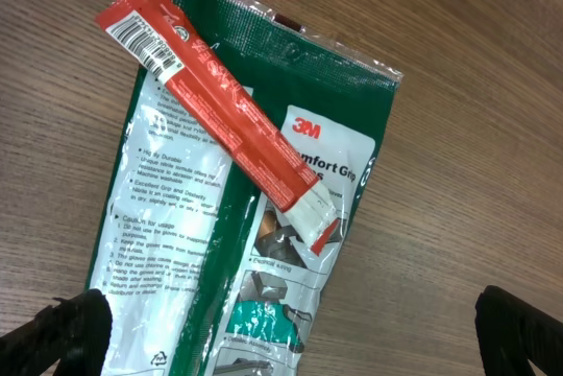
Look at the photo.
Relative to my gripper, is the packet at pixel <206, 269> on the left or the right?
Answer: Left
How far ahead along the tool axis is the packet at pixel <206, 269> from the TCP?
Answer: About 7.1 cm
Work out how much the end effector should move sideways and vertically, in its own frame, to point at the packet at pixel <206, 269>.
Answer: Left: 4.9 cm, down: 4.5 cm
